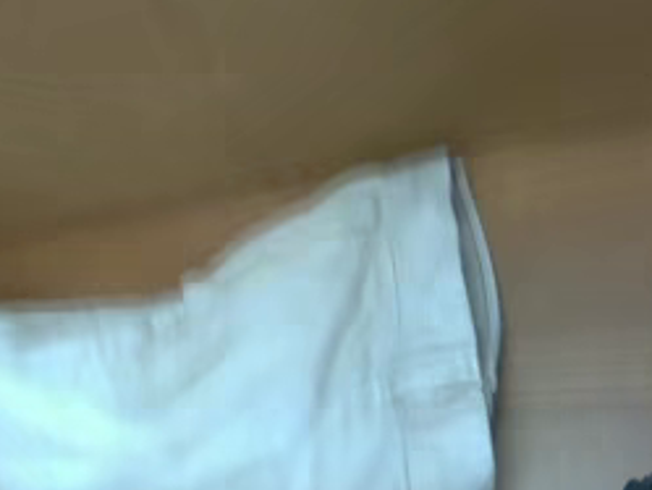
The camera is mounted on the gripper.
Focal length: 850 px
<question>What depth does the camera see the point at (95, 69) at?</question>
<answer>45.1 cm.</answer>
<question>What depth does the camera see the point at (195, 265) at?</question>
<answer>57.6 cm.</answer>
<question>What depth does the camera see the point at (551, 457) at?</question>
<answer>47.4 cm.</answer>
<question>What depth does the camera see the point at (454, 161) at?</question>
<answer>55.2 cm.</answer>
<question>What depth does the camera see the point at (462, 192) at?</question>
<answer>54.2 cm.</answer>
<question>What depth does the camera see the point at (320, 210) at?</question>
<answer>52.5 cm.</answer>
